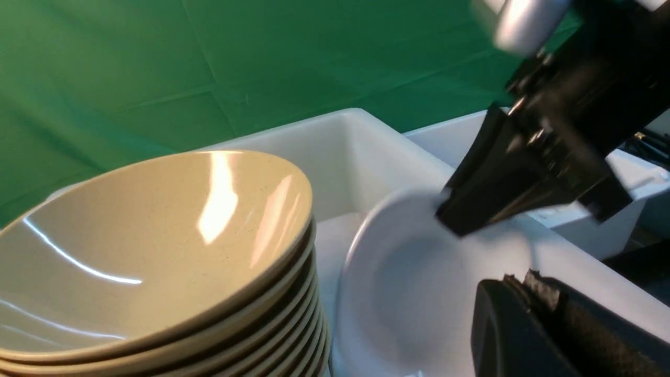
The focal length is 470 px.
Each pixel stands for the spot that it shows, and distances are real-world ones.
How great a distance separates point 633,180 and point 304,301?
371 mm

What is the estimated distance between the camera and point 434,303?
355 mm

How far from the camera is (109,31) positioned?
57.6 cm

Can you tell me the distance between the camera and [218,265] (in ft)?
1.225

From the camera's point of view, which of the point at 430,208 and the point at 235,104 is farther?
the point at 235,104

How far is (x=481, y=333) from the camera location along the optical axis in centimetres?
11.0

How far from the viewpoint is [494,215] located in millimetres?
294

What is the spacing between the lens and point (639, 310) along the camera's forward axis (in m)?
0.255

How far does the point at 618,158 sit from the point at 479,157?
0.301 metres

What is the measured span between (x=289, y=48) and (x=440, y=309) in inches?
16.46

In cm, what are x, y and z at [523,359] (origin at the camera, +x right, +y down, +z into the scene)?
(3.3, 3.0, 8.5)

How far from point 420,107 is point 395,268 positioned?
414 mm

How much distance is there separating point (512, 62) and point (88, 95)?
0.591 metres

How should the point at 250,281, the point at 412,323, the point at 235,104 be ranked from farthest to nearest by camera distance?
1. the point at 235,104
2. the point at 412,323
3. the point at 250,281

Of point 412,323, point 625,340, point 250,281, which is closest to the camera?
point 625,340

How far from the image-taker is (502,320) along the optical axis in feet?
0.315

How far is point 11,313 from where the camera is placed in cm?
28.9

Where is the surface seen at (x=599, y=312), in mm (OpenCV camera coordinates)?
(55, 25, 99)

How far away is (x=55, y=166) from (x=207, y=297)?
418mm

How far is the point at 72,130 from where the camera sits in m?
0.624

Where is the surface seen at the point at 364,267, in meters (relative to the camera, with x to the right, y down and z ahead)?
(0.019, 0.052, 0.336)

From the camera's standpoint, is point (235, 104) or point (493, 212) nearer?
point (493, 212)
